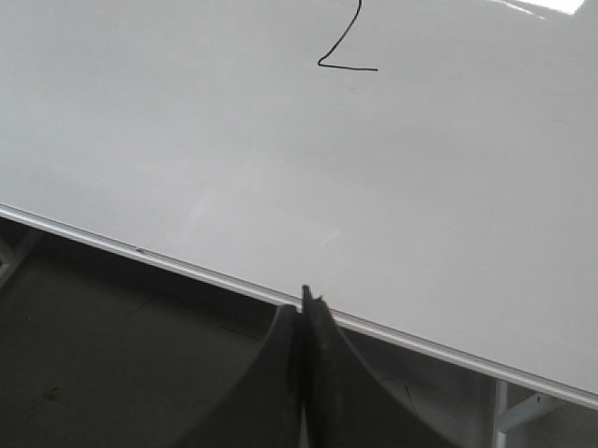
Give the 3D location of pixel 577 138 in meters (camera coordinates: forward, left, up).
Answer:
(0.376, -0.228, 0.061)

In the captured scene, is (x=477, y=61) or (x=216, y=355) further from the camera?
(x=216, y=355)

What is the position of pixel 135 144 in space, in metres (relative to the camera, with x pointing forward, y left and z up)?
(0.486, 0.169, 0.073)

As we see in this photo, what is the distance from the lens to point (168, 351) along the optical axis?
1.19 m

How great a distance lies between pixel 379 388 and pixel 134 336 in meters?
1.25

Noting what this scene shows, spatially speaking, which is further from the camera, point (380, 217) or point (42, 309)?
point (42, 309)

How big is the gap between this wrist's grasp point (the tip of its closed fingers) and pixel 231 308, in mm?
1172

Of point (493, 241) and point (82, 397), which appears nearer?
point (493, 241)

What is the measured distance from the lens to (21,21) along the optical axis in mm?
465

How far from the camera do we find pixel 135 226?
52.9cm

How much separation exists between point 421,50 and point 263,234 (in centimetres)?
23.7

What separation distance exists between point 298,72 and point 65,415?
3.477 ft

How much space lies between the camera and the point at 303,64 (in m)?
0.41

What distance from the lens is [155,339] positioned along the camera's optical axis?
120.5 cm

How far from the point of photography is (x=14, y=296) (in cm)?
125.3

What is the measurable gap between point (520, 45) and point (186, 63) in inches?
11.41

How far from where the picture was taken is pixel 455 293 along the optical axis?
460mm

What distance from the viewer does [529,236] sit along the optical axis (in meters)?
0.42

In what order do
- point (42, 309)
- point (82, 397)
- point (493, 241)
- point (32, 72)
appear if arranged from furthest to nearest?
point (42, 309), point (82, 397), point (32, 72), point (493, 241)

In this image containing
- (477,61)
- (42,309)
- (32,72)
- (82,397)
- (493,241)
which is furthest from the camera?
(42,309)

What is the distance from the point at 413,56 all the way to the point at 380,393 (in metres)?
0.36

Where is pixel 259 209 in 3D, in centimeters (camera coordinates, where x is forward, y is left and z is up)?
(48.0, 3.9, 0.4)

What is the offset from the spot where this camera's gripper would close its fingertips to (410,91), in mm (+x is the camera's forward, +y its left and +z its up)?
(281, -95, 136)

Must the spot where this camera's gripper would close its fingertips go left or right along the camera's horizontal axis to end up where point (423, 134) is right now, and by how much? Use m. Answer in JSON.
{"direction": "right", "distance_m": 0.110}

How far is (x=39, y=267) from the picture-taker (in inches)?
51.24

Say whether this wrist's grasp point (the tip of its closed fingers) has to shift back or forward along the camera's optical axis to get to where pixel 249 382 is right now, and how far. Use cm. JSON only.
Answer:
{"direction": "back", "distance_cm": 3.8}

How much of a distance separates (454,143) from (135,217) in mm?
348
